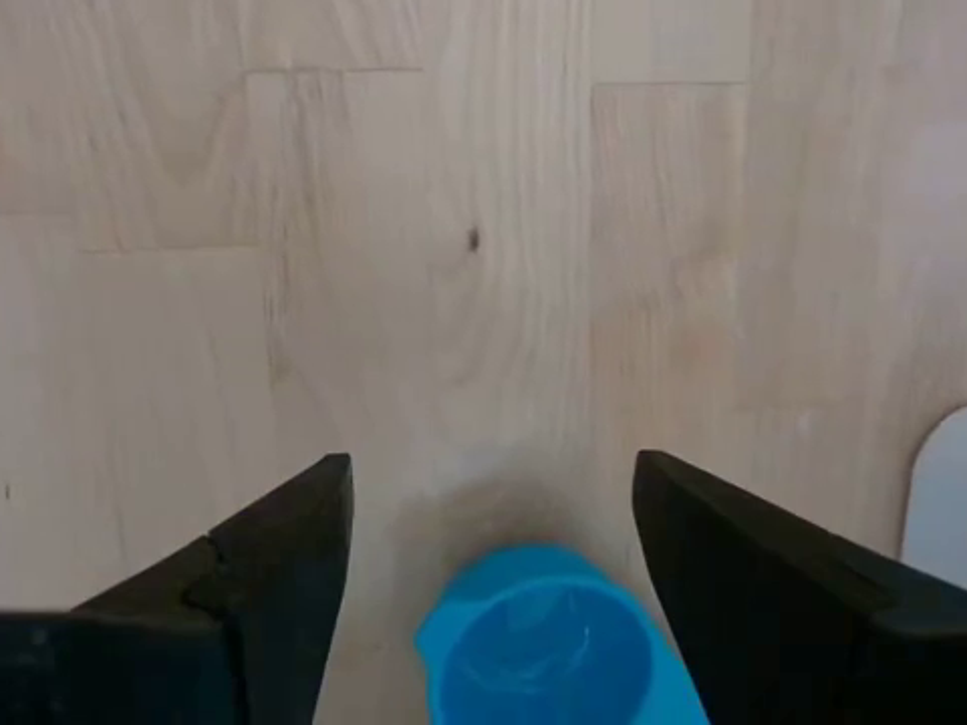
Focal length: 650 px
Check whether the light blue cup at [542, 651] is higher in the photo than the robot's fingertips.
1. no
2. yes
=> 1
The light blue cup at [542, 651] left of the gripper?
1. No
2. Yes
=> 1
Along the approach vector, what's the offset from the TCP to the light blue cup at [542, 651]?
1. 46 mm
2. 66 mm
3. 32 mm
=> 2
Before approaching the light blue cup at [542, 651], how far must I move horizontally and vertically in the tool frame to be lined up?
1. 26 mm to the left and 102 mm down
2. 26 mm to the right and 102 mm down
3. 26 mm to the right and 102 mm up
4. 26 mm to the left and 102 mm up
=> 2
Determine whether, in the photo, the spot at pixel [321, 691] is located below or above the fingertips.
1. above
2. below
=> 2
